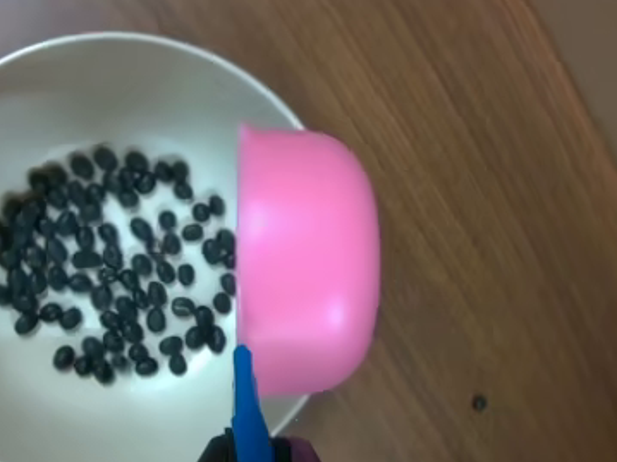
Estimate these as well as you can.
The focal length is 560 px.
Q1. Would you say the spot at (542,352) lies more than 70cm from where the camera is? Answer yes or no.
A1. no

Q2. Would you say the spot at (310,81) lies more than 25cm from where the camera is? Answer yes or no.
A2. yes

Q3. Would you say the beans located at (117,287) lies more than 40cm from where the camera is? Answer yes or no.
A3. no

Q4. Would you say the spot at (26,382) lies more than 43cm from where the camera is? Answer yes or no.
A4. no

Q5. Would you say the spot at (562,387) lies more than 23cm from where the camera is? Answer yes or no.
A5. yes

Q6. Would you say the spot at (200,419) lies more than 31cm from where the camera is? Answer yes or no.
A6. no

